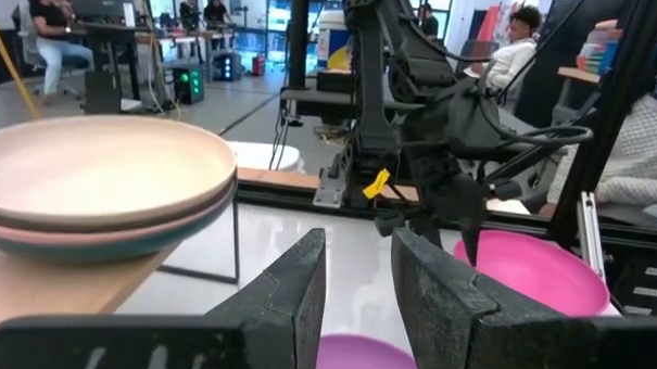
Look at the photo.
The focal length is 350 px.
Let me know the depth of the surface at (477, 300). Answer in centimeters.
6.3cm
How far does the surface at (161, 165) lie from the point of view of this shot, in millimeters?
317mm
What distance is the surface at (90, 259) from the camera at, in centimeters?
22.3cm
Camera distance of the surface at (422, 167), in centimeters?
42.0cm
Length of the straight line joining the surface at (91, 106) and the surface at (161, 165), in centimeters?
372.4cm
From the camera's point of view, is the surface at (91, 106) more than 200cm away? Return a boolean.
true
